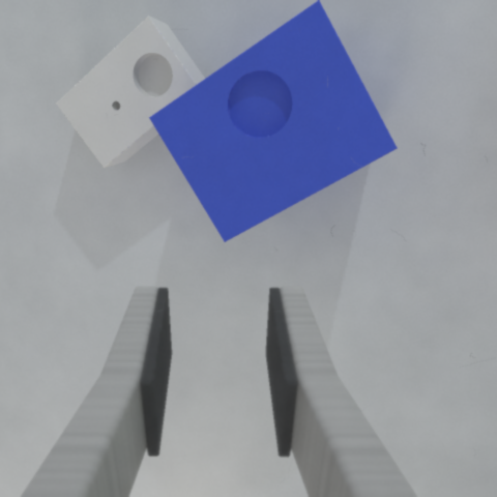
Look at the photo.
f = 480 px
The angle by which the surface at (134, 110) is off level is 0°.
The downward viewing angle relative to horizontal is 71°.
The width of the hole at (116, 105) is 0.5 cm.
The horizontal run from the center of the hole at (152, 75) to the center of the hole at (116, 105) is 2.5 cm.
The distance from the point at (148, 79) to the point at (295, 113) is 10.0 cm.
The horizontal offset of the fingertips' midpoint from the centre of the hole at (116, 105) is 9.7 cm.
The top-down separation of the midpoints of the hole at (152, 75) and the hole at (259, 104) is 6.2 cm.
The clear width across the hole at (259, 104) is 2.5 cm.
